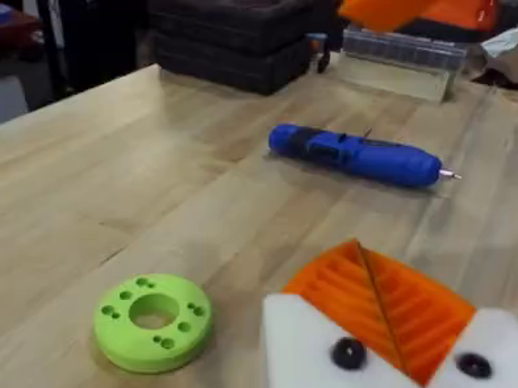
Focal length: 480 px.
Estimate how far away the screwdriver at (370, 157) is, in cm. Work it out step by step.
Actual size ≈ 23.6 cm
Edge pixels: (268, 135), (460, 178)
Size in the image = √((460 - 268)² + (178 - 135)²) = 197 px
Distance from the camera = focal length · actual size / size in the image = 480 · 23.6 / 197 = 57.5 cm
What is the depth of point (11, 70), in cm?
150.0
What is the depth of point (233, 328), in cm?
38.3
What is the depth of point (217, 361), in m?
0.36
